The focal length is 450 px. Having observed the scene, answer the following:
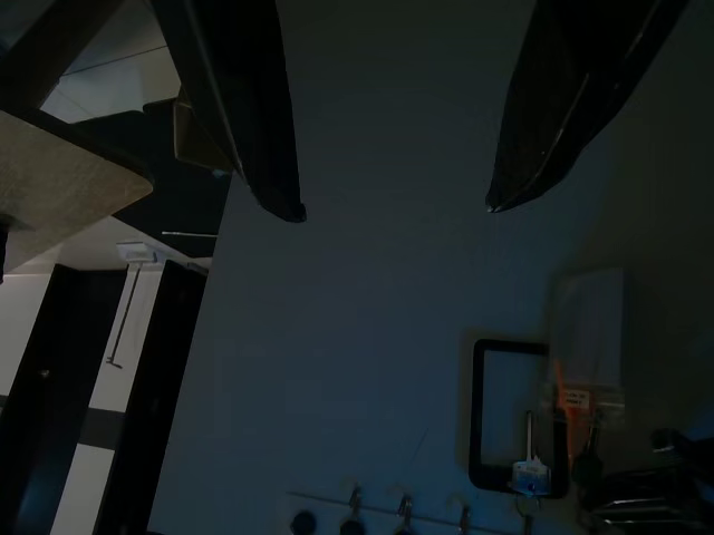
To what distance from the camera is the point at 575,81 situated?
0.07m

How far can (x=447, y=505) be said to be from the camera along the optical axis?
1.527ft

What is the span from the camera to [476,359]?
48.5 cm

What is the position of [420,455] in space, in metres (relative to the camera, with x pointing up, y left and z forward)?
(-0.206, -0.067, 0.483)

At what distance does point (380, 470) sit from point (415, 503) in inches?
1.86

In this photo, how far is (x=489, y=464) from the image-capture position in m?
0.46

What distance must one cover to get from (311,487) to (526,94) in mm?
513

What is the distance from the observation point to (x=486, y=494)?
1.490ft

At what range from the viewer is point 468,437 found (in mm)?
472

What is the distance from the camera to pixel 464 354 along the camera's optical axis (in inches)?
19.25

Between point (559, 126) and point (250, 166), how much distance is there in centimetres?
5.4

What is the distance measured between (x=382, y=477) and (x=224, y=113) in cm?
49.1

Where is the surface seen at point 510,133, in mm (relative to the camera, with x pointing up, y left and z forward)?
(26, -31, 93)

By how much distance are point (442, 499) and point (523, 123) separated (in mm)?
473

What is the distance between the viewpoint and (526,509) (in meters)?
0.44

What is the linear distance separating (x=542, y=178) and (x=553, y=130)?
0.040 ft

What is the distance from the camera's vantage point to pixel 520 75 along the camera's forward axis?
0.09 m

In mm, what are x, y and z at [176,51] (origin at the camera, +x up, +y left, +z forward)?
(30, 26, 65)
